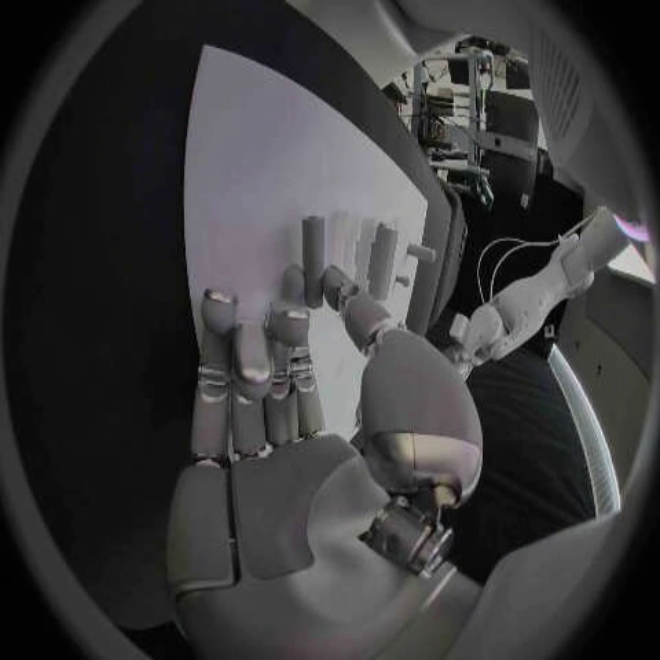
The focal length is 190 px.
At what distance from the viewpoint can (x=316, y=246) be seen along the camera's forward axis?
0.112 m

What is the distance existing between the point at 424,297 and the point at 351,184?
1.432 feet

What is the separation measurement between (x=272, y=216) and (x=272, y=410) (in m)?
0.092

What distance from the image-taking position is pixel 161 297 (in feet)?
0.239

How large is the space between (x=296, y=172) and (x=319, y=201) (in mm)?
26

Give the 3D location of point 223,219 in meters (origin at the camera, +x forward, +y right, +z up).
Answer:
(0.084, -0.055, 0.047)

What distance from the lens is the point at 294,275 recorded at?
4.91 inches

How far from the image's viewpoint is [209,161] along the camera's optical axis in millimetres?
67

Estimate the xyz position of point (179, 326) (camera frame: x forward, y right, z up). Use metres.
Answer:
(0.084, -0.081, 0.001)

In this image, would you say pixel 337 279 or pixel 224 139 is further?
pixel 337 279

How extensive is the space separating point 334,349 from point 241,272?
0.115 m

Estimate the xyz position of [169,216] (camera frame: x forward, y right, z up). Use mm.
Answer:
(65, -76, 44)

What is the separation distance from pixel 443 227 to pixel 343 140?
20.84 inches

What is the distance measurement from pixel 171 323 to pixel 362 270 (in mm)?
168

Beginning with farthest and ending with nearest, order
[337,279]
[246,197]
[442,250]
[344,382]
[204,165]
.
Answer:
[442,250] → [344,382] → [337,279] → [246,197] → [204,165]

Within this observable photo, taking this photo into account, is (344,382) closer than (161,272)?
No

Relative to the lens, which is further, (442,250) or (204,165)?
(442,250)

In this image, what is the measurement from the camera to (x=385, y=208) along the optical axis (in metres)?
0.189

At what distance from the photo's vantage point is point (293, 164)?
10.0 cm

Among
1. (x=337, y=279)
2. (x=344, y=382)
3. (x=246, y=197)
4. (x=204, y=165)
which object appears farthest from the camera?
(x=344, y=382)

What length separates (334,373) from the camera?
0.662ft

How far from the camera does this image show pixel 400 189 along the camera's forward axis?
0.205 m

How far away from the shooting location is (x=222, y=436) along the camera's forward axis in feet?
0.254
